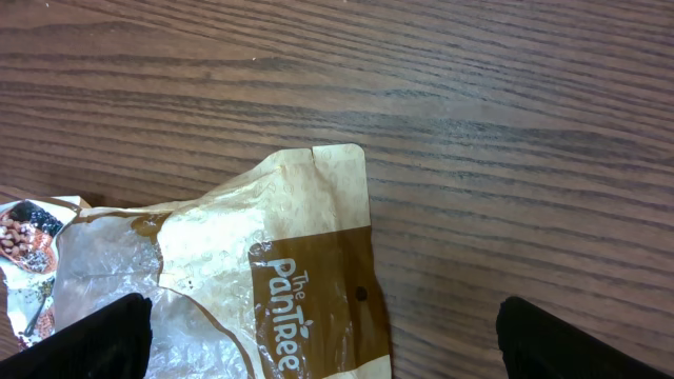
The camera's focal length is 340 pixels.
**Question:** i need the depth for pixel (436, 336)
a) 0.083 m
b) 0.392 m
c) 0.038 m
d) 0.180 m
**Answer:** d

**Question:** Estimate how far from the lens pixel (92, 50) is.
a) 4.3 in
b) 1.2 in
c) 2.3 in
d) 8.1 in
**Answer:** d

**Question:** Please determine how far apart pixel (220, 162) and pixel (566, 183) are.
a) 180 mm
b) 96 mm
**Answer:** a

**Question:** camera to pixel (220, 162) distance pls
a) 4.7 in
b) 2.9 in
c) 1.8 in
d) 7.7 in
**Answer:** d

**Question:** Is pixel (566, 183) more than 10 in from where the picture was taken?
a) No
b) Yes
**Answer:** a

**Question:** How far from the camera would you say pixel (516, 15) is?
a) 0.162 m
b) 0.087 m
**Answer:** a

